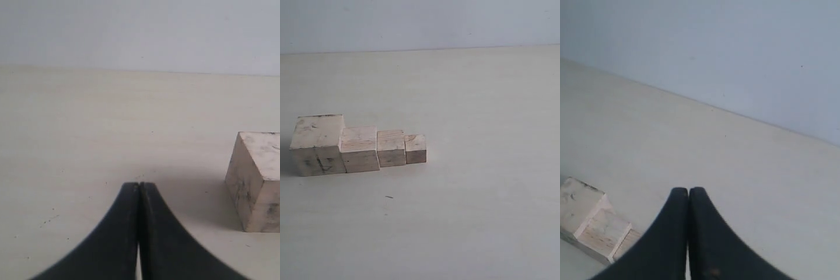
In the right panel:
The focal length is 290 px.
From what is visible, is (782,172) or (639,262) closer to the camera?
(639,262)

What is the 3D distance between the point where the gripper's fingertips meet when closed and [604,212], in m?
0.38

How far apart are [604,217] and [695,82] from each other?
1.160 ft

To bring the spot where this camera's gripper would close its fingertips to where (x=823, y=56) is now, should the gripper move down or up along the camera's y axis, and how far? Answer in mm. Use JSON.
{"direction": "up", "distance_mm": 158}

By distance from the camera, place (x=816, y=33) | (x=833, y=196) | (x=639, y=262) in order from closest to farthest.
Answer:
(x=639, y=262)
(x=816, y=33)
(x=833, y=196)

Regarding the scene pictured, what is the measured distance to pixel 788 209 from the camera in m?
0.51

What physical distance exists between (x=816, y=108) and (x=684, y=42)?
0.937ft

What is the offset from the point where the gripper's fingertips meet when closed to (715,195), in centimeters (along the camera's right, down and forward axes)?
(3.4, 7.6, 41.9)

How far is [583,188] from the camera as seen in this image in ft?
1.55

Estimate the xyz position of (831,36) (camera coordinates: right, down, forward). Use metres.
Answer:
(0.191, -0.151, 0.429)

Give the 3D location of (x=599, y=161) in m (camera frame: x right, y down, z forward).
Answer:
(-0.215, 0.047, 0.609)

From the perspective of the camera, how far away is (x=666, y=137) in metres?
0.64

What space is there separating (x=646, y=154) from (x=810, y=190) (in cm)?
32.9

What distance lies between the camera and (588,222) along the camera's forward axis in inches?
17.66

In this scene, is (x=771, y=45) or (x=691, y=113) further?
(x=691, y=113)

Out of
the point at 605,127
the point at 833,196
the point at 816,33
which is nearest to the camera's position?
the point at 816,33

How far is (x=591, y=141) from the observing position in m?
0.65

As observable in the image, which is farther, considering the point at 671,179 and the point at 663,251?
the point at 671,179

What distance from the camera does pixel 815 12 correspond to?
413mm

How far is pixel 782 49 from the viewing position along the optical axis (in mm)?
484

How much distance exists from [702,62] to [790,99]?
19.2 centimetres

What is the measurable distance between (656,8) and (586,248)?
443 millimetres

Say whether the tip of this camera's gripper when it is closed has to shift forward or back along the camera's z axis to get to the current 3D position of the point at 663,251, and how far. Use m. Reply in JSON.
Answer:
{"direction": "back", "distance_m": 0.048}

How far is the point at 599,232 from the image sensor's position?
44.2 centimetres

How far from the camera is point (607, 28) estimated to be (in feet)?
2.18

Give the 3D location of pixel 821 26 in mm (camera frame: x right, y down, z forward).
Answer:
(177, -165, 425)

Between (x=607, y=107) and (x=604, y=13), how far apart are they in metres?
0.22
